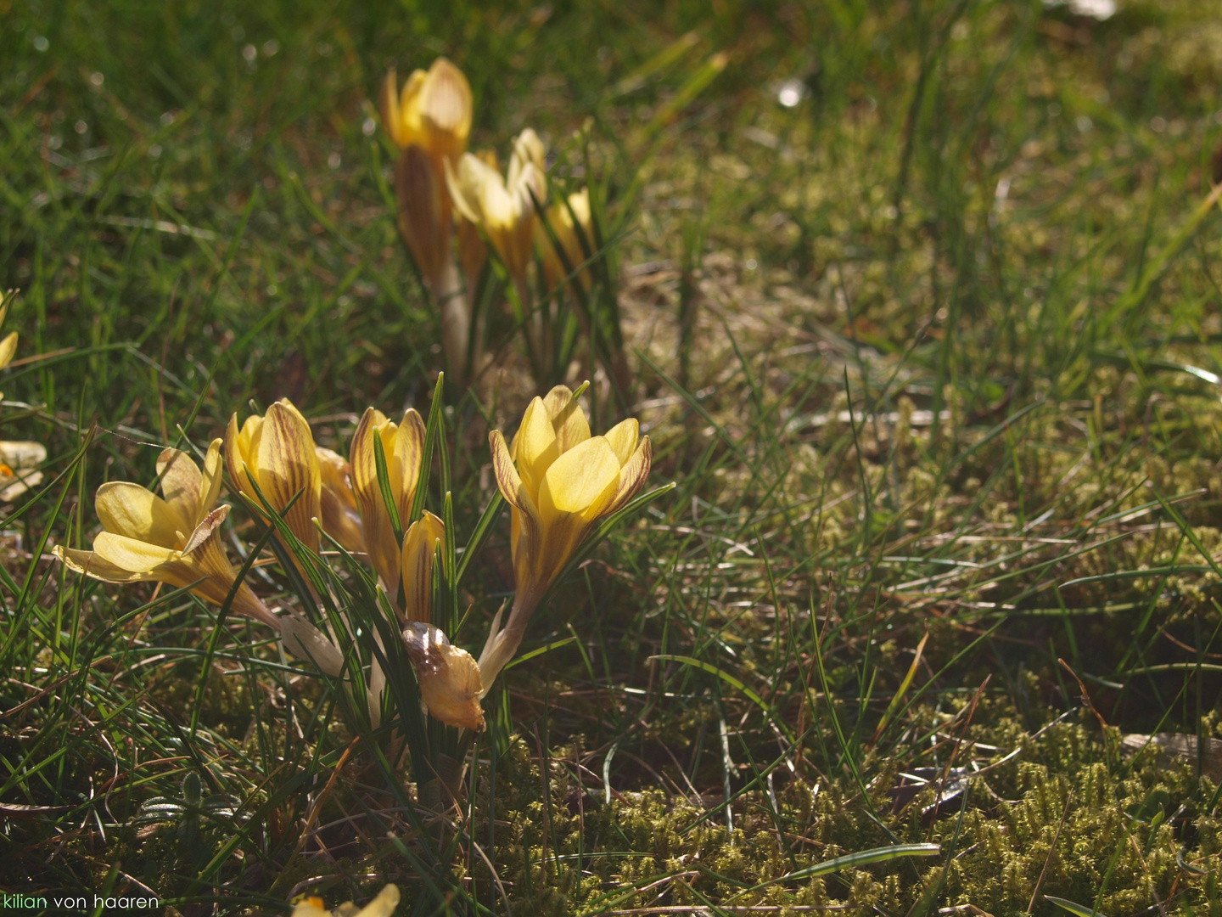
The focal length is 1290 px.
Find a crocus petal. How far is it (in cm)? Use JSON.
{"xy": [372, 500], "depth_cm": 27.3}
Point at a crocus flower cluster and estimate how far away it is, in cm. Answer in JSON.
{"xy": [368, 528], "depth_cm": 27.5}
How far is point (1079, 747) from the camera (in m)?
0.32
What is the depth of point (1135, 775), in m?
0.31
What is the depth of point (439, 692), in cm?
25.5
